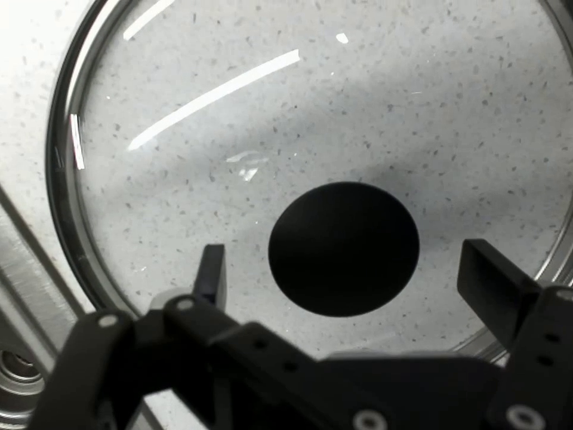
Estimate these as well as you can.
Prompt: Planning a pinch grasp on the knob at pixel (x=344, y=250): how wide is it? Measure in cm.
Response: approximately 5.8 centimetres

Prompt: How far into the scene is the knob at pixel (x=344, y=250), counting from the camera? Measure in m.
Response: approximately 0.167 metres

